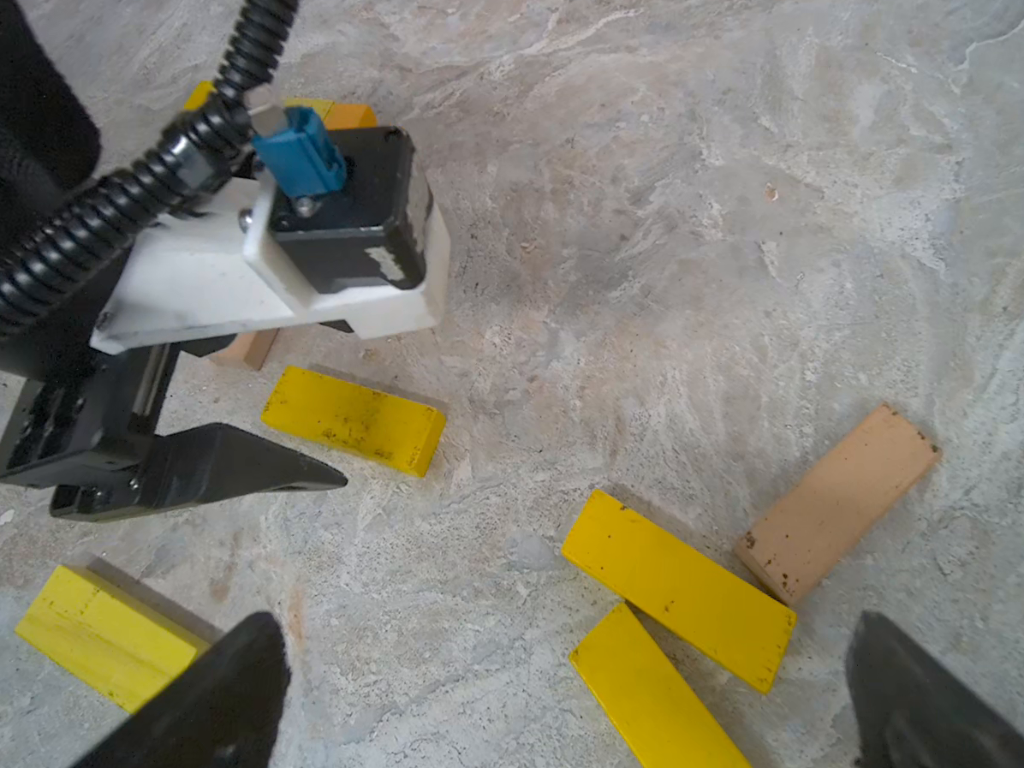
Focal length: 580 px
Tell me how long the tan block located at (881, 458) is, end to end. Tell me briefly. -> About 3.5 inches.
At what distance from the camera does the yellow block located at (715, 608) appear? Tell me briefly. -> Estimated at 8.9 inches.
